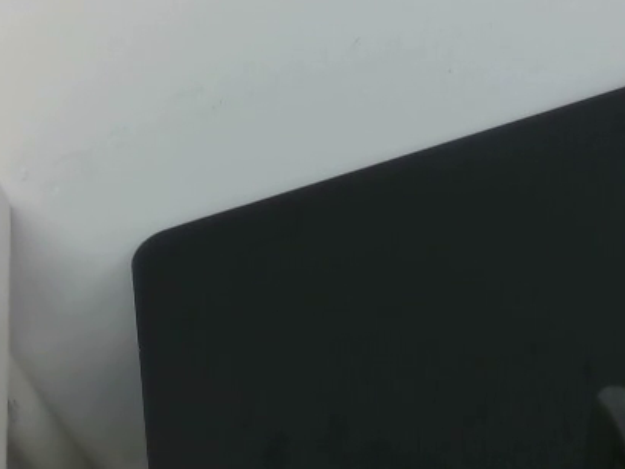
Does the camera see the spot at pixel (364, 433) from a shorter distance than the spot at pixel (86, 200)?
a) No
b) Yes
b
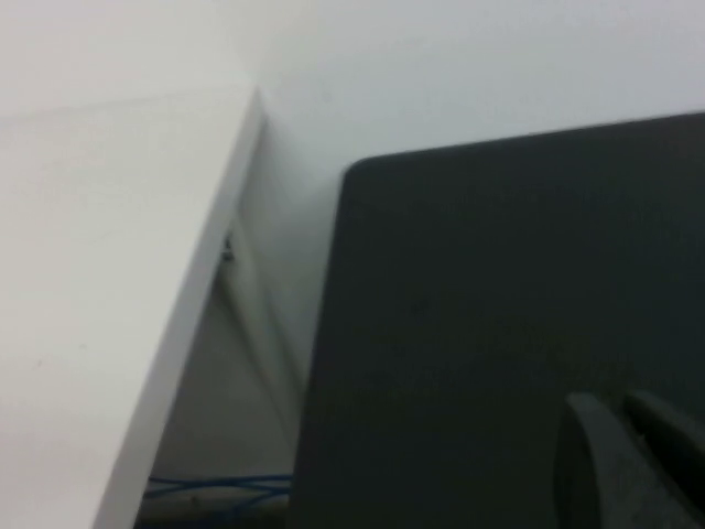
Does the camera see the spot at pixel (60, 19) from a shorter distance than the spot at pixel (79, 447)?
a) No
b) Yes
a
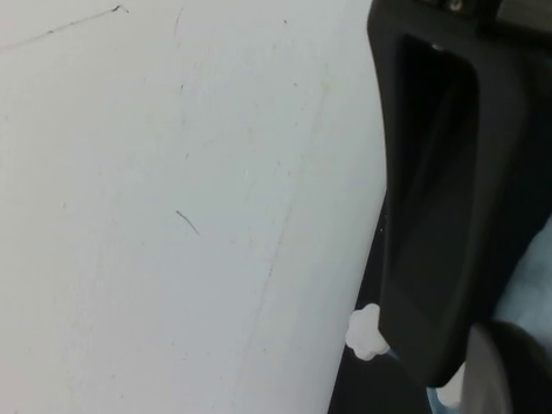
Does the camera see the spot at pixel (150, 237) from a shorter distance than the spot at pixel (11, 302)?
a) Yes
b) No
b
